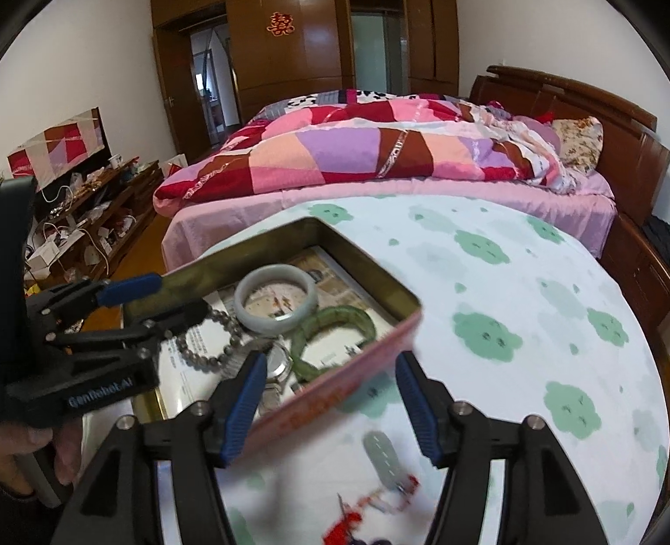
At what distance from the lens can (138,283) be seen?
6.53 inches

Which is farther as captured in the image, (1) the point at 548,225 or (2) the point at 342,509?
(1) the point at 548,225

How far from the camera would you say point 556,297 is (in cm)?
20.7

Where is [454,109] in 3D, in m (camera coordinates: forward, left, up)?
(1.024, -0.576, 0.791)

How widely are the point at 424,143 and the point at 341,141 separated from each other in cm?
27.3

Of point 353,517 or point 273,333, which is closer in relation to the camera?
point 353,517

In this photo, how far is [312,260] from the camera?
0.266 m

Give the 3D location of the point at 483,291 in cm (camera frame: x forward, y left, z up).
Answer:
(22.7, -14.2, -1.6)

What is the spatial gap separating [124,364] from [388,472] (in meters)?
0.153

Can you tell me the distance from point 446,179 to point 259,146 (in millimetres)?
616

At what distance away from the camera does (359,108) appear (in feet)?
3.071

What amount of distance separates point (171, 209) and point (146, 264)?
806 millimetres

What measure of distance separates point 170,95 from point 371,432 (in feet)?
12.026

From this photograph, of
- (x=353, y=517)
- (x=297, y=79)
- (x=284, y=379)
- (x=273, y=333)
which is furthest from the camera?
(x=297, y=79)

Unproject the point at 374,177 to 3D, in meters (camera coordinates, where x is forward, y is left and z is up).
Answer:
(0.754, -0.117, 0.282)

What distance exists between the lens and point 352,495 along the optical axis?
11.6 centimetres

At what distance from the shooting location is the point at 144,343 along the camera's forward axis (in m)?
0.102

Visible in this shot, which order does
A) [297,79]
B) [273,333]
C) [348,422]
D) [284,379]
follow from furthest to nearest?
[297,79], [273,333], [284,379], [348,422]

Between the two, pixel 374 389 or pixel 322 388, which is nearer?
pixel 322 388

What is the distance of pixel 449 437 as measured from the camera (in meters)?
0.064

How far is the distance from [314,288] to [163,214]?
2.748 feet

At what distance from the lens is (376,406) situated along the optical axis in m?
0.161

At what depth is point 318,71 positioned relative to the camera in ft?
7.847
